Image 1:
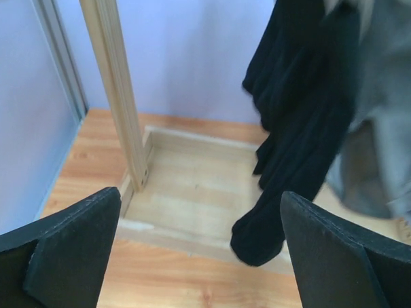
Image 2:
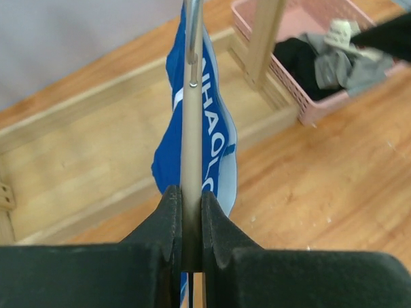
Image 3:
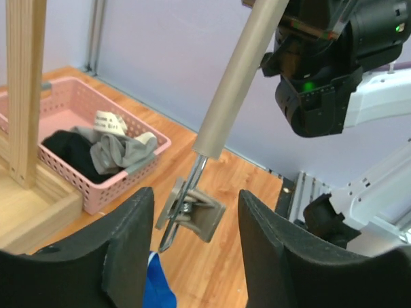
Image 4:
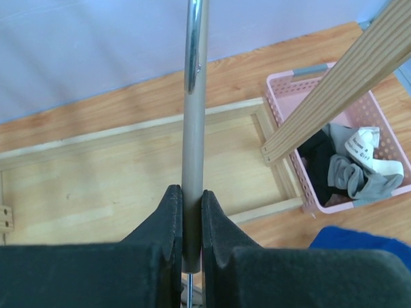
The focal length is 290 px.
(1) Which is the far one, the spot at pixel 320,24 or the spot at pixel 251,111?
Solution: the spot at pixel 320,24
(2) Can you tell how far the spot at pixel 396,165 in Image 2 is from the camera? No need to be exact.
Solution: about 527 millimetres
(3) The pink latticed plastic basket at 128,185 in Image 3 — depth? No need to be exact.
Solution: about 554 millimetres
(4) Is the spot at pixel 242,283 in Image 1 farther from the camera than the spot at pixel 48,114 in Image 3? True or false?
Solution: false
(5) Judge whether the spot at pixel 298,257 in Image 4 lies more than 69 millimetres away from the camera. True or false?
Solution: false
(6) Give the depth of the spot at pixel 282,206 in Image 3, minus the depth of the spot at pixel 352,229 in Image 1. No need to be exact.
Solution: 630 millimetres
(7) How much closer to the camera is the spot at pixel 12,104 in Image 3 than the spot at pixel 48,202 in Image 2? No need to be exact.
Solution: 123 millimetres
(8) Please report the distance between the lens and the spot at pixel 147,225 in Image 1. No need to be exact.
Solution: about 488 millimetres
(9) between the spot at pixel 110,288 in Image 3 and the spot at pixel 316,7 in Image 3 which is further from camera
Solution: the spot at pixel 316,7 in Image 3
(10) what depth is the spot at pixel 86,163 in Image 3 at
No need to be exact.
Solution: about 511 millimetres
